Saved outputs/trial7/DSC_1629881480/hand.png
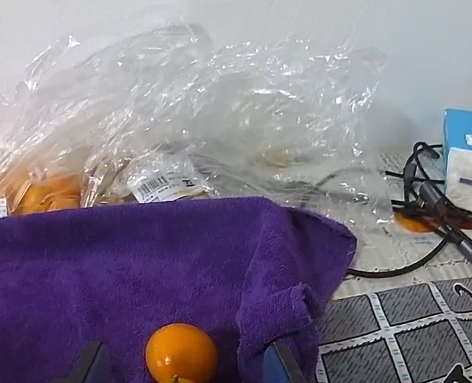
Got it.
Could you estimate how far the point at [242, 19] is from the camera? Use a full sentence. In this image, the depth of the point at [242, 19] is roughly 330 millimeters.
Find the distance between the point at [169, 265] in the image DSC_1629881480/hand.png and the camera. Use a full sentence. The point at [169, 265] in the image DSC_1629881480/hand.png has a depth from the camera of 231 millimeters.
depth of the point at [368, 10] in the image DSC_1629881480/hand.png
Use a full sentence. The camera is separated from the point at [368, 10] in the image DSC_1629881480/hand.png by 329 millimeters.
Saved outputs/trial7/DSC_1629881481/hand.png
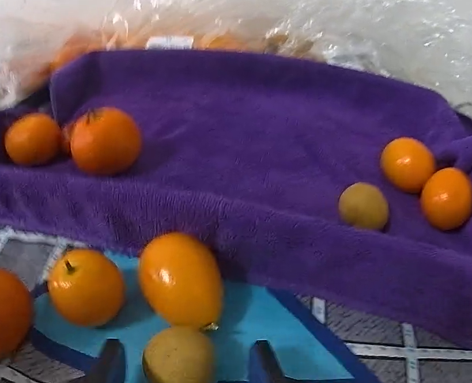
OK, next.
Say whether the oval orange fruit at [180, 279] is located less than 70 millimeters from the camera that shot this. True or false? False.
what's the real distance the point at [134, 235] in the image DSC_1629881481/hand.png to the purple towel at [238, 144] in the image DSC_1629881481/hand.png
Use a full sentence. Between the point at [134, 235] in the image DSC_1629881481/hand.png and the purple towel at [238, 144] in the image DSC_1629881481/hand.png, the distance is 108 millimeters.
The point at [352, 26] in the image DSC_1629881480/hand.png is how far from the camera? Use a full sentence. The estimated depth of the point at [352, 26] in the image DSC_1629881480/hand.png from the camera is 338 millimeters.
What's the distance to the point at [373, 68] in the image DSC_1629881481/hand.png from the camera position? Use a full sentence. Measured from the camera, the point at [373, 68] in the image DSC_1629881481/hand.png is 304 millimeters away.
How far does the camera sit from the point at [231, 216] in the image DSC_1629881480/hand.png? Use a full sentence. The camera's distance to the point at [231, 216] in the image DSC_1629881480/hand.png comes out to 234 millimeters.
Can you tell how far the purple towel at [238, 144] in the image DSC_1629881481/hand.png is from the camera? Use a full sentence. The estimated depth of the purple towel at [238, 144] in the image DSC_1629881481/hand.png from the camera is 235 millimeters.
